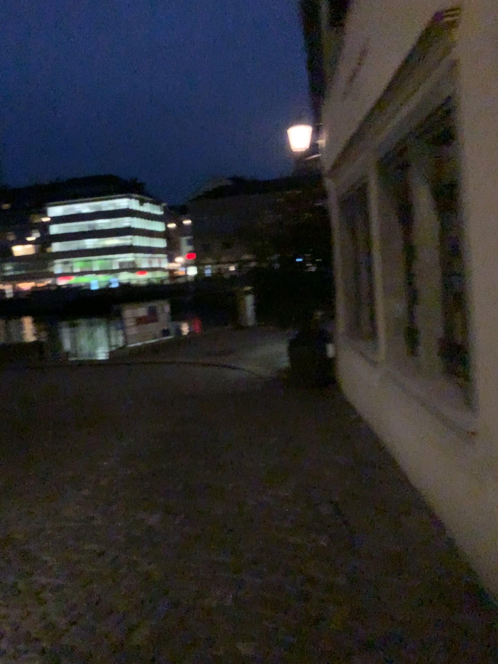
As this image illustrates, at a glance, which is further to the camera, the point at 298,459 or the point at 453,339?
the point at 298,459

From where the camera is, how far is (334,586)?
245cm

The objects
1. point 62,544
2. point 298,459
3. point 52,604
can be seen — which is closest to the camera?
point 52,604

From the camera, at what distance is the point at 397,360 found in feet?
14.7

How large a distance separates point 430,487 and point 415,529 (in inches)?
15.1

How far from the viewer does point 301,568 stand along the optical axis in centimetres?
262

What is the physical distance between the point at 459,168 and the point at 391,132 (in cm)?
87

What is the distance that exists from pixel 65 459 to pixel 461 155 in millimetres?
3759

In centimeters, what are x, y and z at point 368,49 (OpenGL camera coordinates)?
(89, 204, -411)

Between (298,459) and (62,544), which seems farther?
(298,459)

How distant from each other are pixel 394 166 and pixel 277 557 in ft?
8.77

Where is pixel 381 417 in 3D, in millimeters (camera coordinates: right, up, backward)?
(1145, -797, -4762)

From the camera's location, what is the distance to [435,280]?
137 inches

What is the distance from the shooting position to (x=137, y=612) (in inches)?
92.4

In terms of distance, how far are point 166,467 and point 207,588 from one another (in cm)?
180

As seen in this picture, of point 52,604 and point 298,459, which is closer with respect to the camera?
point 52,604

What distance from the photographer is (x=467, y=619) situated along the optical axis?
7.04ft

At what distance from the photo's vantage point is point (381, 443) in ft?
14.9

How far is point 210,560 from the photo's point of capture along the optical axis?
274 cm

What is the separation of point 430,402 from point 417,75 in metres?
1.74

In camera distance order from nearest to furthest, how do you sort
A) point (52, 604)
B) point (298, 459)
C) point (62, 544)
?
point (52, 604) < point (62, 544) < point (298, 459)

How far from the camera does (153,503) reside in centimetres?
352

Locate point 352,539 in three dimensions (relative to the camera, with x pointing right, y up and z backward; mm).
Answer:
(546, -1119, -2891)
